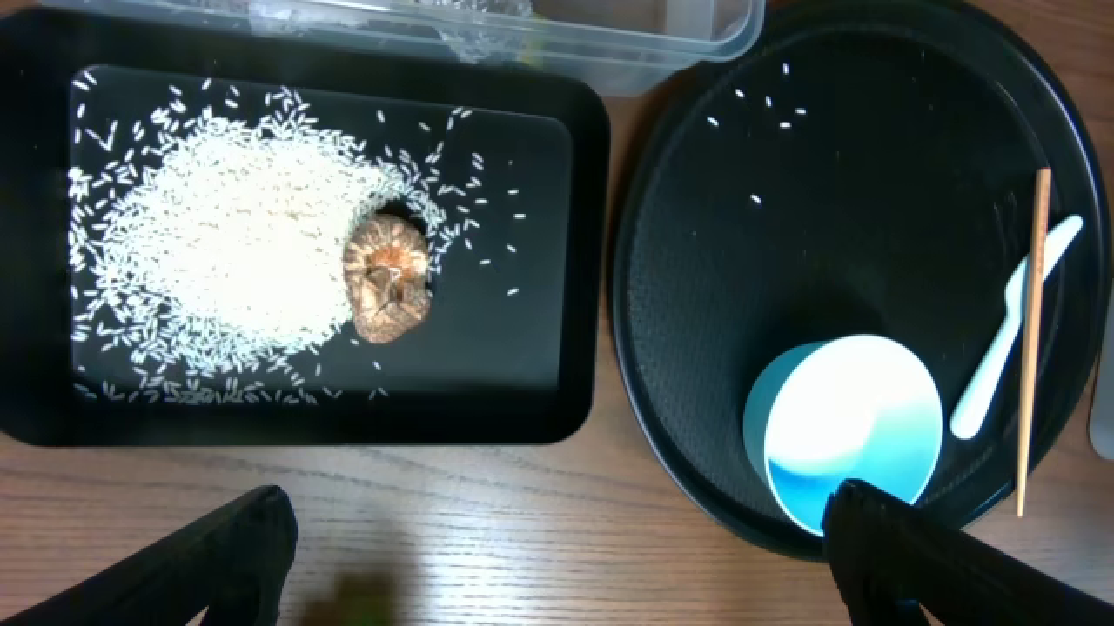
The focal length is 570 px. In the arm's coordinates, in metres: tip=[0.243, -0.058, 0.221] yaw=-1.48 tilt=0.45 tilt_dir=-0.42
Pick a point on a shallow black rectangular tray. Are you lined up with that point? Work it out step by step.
Shallow black rectangular tray: at (489, 372)
Spot straight below the gripper: (464, 346)
Error right in the picture ≈ 0.014 m
Error up in the picture ≈ -0.016 m
Picture right, in the arm's axes = (cos(yaw), sin(yaw)) = (cos(-1.48), sin(-1.48)) = (0.091, -0.996)
Picture up, in the arm's axes = (-sin(yaw), cos(yaw)) = (0.996, 0.091)
Move = error right * picture right + error up * picture up = 0.014 * (0.091, -0.996) + (-0.016) * (0.996, 0.091) = (-0.015, -0.015) m
Goal = tip + move = (0.243, -0.058) + (-0.015, -0.015) = (0.228, -0.073) m
Length of the move = sqrt((-0.015)^2 + (-0.015)^2) = 0.021 m
Lined up (within 0.02 m)? 0.021 >= 0.02, so no
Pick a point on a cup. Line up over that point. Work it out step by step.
Cup: at (841, 414)
Spot straight below the gripper: (464, 346)
Error right in the picture ≈ 0.238 m
Error up in the picture ≈ -0.049 m
Picture right, in the arm's axes = (cos(yaw), sin(yaw)) = (cos(-1.48), sin(-1.48)) = (0.091, -0.996)
Picture up, in the arm's axes = (-sin(yaw), cos(yaw)) = (0.996, 0.091)
Move = error right * picture right + error up * picture up = 0.238 * (0.091, -0.996) + (-0.049) * (0.996, 0.091) = (-0.027, -0.242) m
Goal = tip + move = (0.243, -0.058) + (-0.027, -0.242) = (0.216, -0.300) m
Length of the move = sqrt((-0.027)^2 + (-0.242)^2) = 0.244 m
Already lined up (within 0.02 m)? 0.244 >= 0.02, so no
